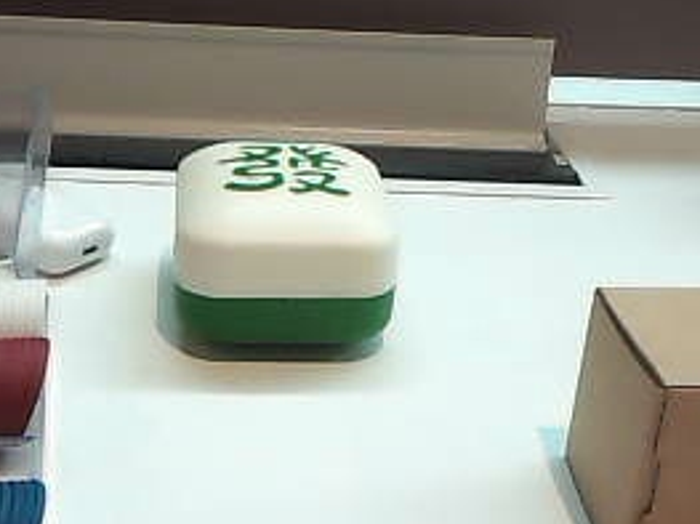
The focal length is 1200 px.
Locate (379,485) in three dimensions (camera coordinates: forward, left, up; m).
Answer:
(0.400, -0.010, -0.075)

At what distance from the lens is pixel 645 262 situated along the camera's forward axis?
0.575 meters

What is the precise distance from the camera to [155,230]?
22.43 inches

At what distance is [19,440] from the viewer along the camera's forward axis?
1.241ft

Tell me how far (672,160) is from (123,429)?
40.5cm

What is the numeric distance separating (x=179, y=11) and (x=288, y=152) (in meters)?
0.268

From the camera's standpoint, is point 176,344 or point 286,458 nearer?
point 286,458

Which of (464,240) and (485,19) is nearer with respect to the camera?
(464,240)

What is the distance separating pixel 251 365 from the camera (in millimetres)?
465

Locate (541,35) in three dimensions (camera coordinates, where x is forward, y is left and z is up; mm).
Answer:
(753, -117, 139)

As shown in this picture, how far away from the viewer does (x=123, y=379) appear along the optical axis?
448 mm

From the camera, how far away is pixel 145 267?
0.534 meters

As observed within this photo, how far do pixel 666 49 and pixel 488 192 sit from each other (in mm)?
199

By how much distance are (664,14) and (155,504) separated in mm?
503

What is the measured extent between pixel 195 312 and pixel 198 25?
287 mm

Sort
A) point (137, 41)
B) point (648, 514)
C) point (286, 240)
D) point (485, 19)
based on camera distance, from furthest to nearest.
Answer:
point (485, 19)
point (137, 41)
point (286, 240)
point (648, 514)

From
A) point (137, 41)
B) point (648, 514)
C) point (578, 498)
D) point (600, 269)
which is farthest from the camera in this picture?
point (137, 41)

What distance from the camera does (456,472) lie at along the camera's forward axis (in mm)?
410

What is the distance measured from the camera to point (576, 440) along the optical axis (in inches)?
16.04

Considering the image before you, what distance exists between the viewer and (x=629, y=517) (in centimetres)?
36.2

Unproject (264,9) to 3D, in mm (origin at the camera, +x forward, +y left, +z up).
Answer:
(733, 52, 153)

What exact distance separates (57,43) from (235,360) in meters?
0.305
